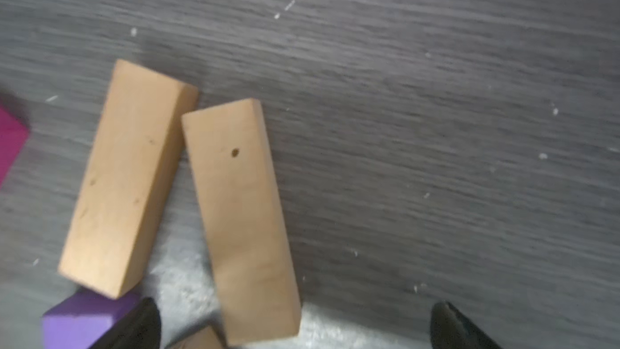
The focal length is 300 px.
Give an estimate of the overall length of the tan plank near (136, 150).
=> About 7.6 cm.
